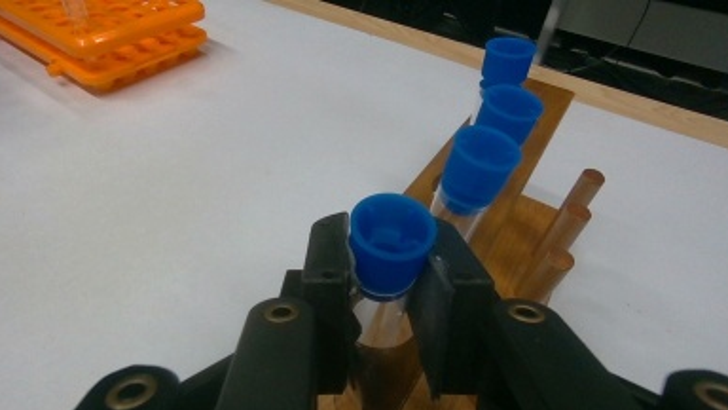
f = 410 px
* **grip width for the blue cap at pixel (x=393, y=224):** 1.7cm
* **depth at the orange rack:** 31.5cm
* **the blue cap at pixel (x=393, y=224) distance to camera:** 9.3cm
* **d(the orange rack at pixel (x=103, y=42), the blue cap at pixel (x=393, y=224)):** 32.6cm
